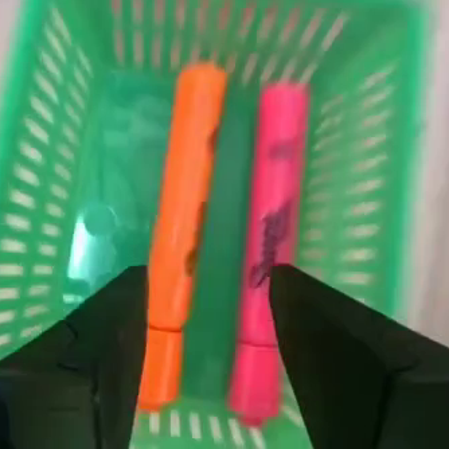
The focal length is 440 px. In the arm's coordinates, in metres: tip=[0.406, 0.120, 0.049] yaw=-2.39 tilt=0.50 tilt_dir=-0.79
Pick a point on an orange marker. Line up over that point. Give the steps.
Orange marker: pixel (182, 221)
Where the gripper would land: (203, 284)
Error right in the picture ~ -0.009 m
Error up in the picture ~ 0.022 m
Picture right, in the arm's axes = (cos(yaw), sin(yaw)) = (cos(-2.39), sin(-2.39)) = (-0.731, -0.683)
Picture up, in the arm's axes = (-sin(yaw), cos(yaw)) = (0.683, -0.731)
Move = error right * picture right + error up * picture up = -0.009 * (-0.731, -0.683) + 0.022 * (0.683, -0.731) = (0.022, -0.010) m
Target = tip + move = (0.406, 0.120) + (0.022, -0.010) = (0.428, 0.110) m
Length of the move = sqrt(0.022**2 + (-0.010)**2) = 0.024 m
Lined up already (within 0.02 m)? 0.024 >= 0.02, so no
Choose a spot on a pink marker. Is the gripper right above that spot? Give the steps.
Pink marker: pixel (269, 234)
Where the gripper would land: (203, 284)
Error right in the picture ~ 0.021 m
Error up in the picture ~ 0.017 m
Picture right, in the arm's axes = (cos(yaw), sin(yaw)) = (cos(-2.39), sin(-2.39)) = (-0.731, -0.683)
Picture up, in the arm's axes = (-sin(yaw), cos(yaw)) = (0.683, -0.731)
Move = error right * picture right + error up * picture up = 0.021 * (-0.731, -0.683) + 0.017 * (0.683, -0.731) = (-0.004, -0.027) m
Target = tip + move = (0.406, 0.120) + (-0.004, -0.027) = (0.402, 0.093) m
Length of the move = sqrt((-0.004)**2 + (-0.027)**2) = 0.027 m
Lined up (within 0.02 m)? 0.027 >= 0.02, so no
